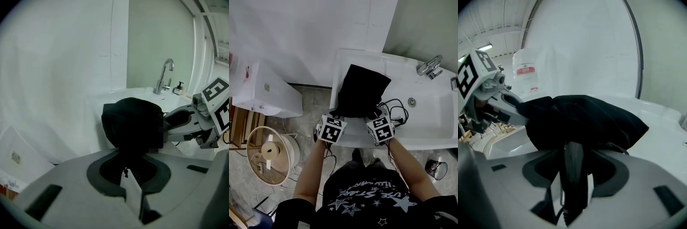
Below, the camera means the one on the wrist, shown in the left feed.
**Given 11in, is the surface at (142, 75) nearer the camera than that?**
No

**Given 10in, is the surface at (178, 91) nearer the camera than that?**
No

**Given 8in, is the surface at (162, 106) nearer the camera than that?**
No

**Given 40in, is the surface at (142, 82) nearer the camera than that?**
Yes

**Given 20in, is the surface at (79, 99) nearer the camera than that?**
Yes

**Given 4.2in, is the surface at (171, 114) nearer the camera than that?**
No

